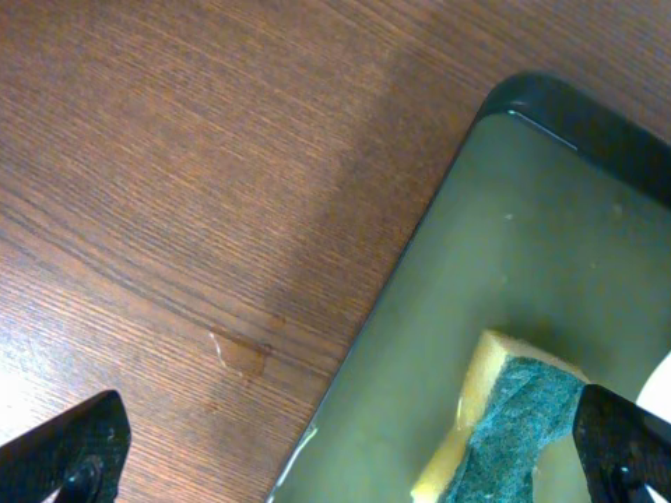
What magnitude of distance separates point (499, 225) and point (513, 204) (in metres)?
0.01

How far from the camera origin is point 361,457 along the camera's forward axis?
8.99 inches

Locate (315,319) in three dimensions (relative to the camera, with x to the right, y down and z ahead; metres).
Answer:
(-0.010, 0.033, 0.225)

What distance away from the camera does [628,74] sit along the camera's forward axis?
0.729 ft

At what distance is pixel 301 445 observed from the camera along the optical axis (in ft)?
0.74

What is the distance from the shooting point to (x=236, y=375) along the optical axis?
0.23 m

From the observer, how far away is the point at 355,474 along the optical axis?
0.23 meters

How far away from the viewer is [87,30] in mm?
213

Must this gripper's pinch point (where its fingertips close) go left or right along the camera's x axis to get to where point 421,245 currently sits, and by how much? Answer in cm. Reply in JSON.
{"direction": "right", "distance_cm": 3.9}

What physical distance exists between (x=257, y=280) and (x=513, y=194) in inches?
5.24

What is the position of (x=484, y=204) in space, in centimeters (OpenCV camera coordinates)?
(7.4, -2.3, 22.2)

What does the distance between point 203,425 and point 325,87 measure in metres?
0.18

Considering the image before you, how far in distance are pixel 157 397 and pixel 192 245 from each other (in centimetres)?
7.7

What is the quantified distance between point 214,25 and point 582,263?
21.4 centimetres

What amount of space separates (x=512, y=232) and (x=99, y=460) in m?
0.20

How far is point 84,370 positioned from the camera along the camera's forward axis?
8.80 inches

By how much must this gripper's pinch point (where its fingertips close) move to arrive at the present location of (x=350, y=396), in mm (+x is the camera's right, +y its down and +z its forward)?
(4, 38, 131)

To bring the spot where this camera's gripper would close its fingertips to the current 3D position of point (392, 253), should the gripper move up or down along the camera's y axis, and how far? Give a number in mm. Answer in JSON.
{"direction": "up", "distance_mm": 33}

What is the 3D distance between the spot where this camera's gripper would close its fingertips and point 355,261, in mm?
132

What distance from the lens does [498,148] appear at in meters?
0.22

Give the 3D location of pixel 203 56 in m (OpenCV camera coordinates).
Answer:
(-0.062, -0.092, 0.215)

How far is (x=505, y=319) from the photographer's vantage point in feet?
0.74
